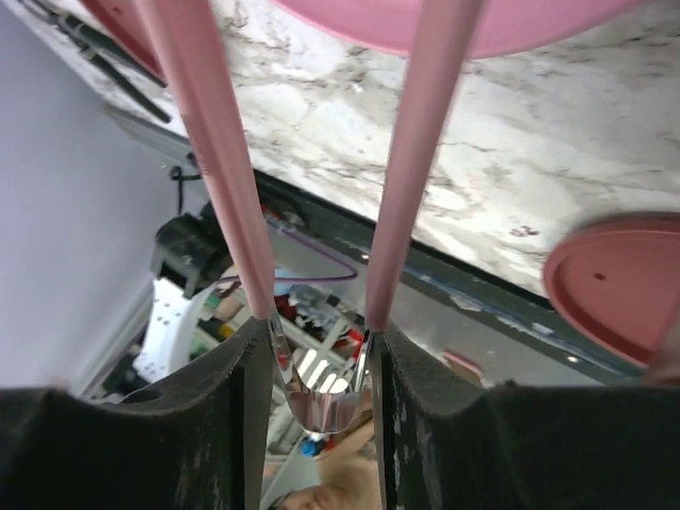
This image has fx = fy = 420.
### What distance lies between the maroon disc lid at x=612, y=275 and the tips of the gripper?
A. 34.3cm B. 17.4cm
B. 17.4cm

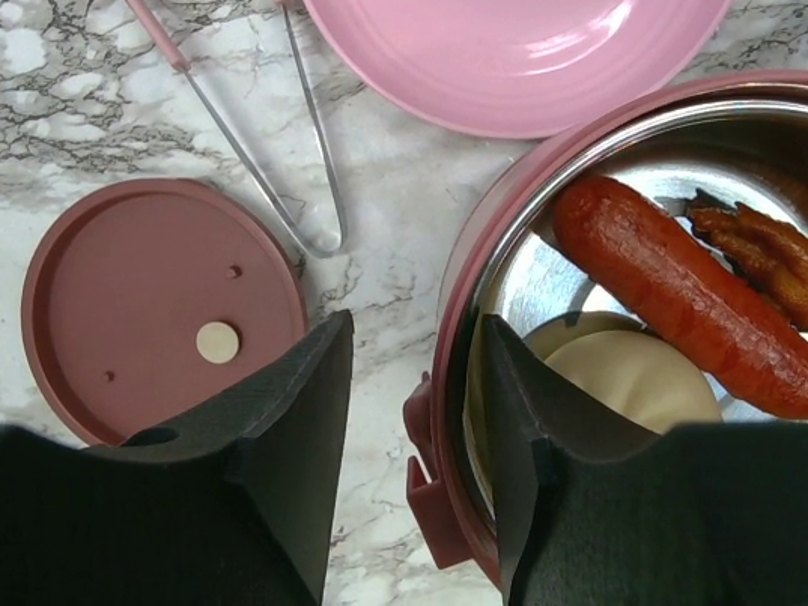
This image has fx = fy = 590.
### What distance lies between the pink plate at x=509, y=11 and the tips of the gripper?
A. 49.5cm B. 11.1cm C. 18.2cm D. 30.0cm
C. 18.2cm

